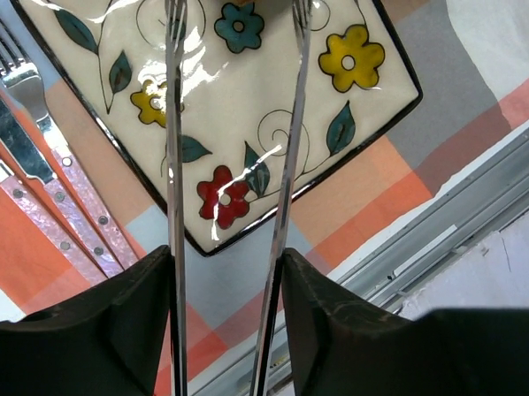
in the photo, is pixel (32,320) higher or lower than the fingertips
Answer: lower
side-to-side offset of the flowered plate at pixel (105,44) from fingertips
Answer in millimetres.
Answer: left: 84mm
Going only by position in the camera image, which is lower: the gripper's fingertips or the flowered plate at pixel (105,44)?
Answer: the gripper's fingertips
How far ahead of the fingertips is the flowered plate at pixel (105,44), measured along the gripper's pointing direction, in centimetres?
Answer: 14.8cm
